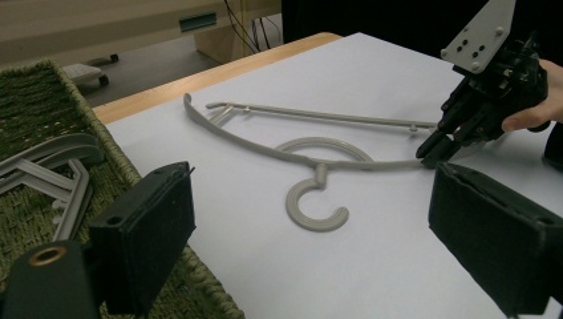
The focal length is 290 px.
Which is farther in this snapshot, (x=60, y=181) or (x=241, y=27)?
(x=241, y=27)

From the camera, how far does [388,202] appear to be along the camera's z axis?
0.303m

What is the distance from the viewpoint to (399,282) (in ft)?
0.781

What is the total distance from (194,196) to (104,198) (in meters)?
0.089

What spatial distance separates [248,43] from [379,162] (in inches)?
65.37

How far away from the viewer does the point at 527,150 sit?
1.205 ft

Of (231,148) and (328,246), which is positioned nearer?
(328,246)

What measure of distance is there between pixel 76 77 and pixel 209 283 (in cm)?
184.6

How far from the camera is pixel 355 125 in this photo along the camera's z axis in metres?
0.406

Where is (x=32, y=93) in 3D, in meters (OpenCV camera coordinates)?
(-0.237, -0.062, 0.272)

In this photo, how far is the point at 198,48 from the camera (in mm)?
2077

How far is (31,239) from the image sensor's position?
0.830ft

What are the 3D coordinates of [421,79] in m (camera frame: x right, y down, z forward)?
(0.251, -0.144, 0.515)

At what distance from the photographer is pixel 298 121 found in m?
0.411

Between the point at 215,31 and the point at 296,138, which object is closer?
the point at 296,138

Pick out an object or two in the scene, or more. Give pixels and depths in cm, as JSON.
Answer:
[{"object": "basket", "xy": [40, 100], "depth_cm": 27.9}]

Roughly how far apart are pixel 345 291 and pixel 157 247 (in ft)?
0.648

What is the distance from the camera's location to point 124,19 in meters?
1.248
